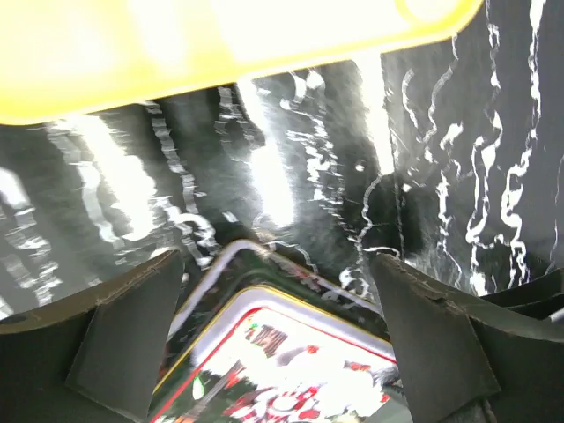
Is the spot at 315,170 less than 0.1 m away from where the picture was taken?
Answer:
No.
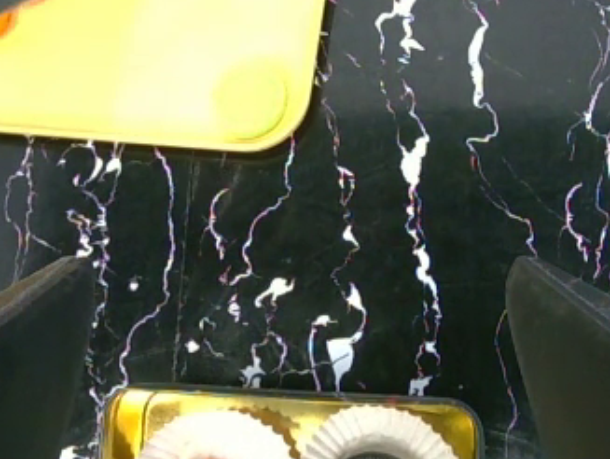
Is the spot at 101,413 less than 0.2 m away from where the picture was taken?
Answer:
No.
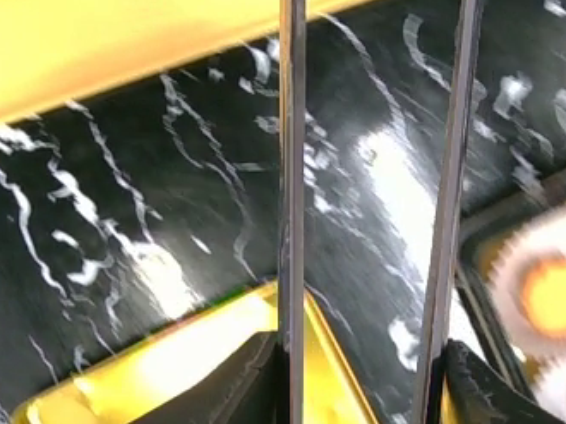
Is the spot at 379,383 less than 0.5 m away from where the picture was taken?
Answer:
Yes.
